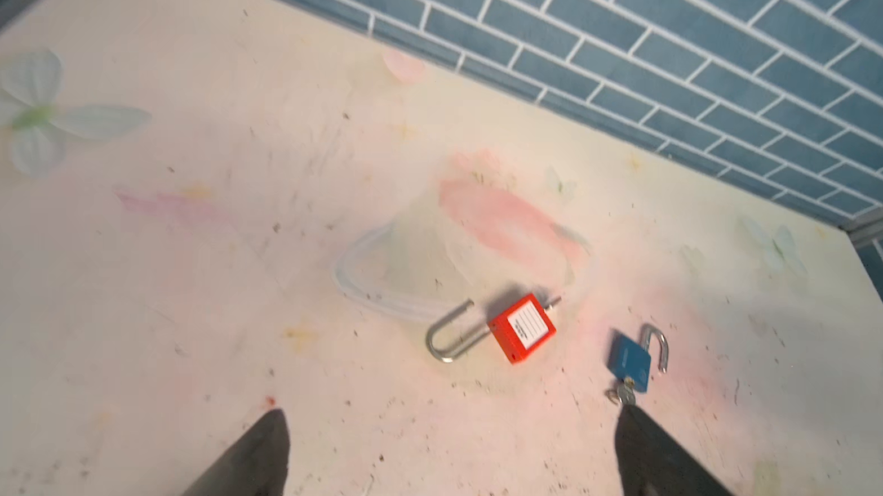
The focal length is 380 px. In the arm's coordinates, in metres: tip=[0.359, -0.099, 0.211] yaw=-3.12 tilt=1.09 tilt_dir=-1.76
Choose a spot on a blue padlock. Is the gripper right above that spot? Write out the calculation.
Blue padlock: at (630, 358)
Spot straight below the gripper: (328, 456)
Gap right in the picture: about 0.260 m
Gap up in the picture: about 0.072 m
Picture right, in the arm's axes = (cos(yaw), sin(yaw)) = (cos(-3.12), sin(-3.12)) = (-1.000, -0.022)
Picture up, in the arm's axes = (-sin(yaw), cos(yaw)) = (0.022, -1.000)
Move = gap right * picture right + gap up * picture up = 0.260 * (-1.000, -0.022) + 0.072 * (0.022, -1.000) = (-0.258, -0.078) m
Goal = tip + move = (0.359, -0.099) + (-0.258, -0.078) = (0.101, -0.177) m
Length of the move = sqrt((-0.258)^2 + (-0.078)^2) = 0.270 m
Lined up (within 0.02 m)? 0.270 >= 0.02, so no
